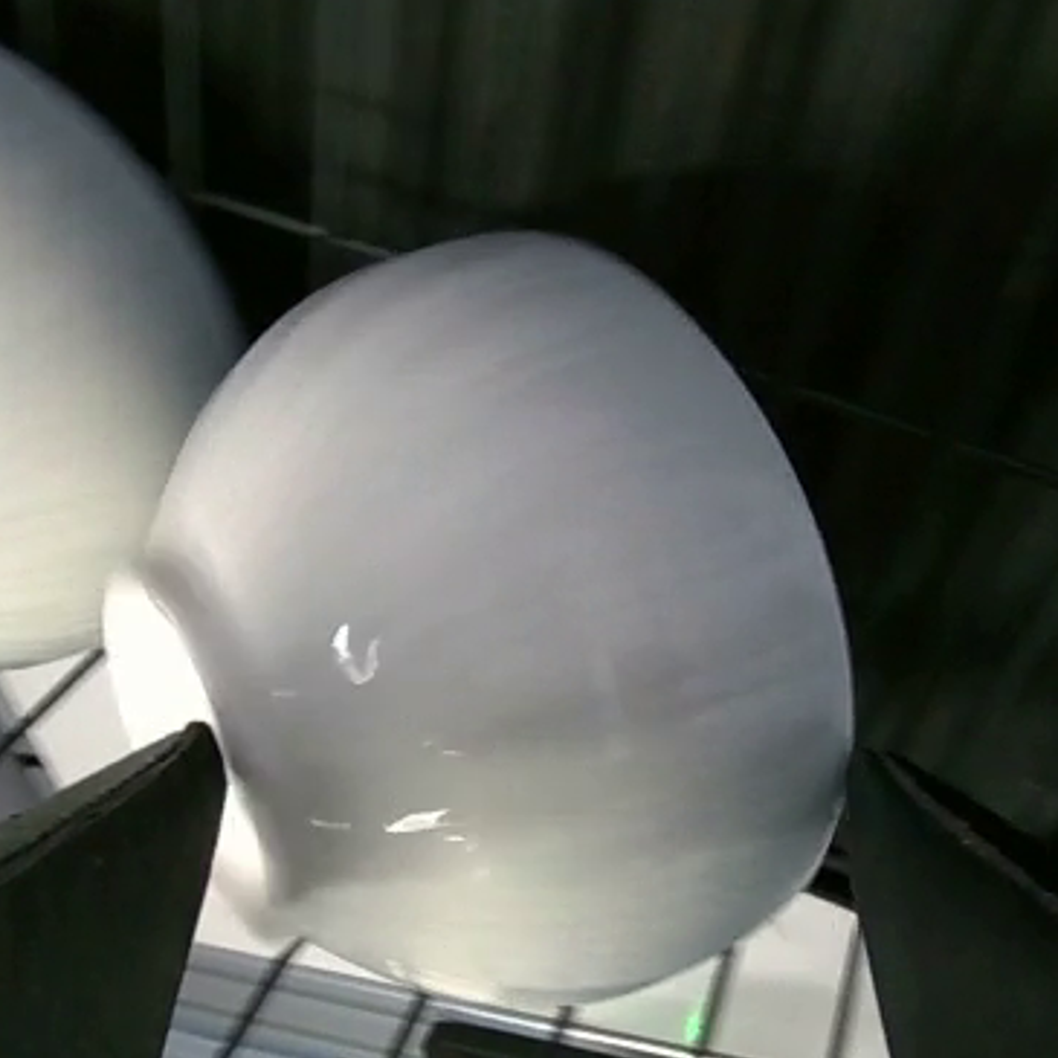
(1) What depth would a depth sensor at the camera report for the white bowl at (482,581)? (in centimetres) Just the number.
Solution: 13
(2) To pick up the white bowl at (482,581), how wide is it across? (in centimetres) Just the number.
Solution: 8
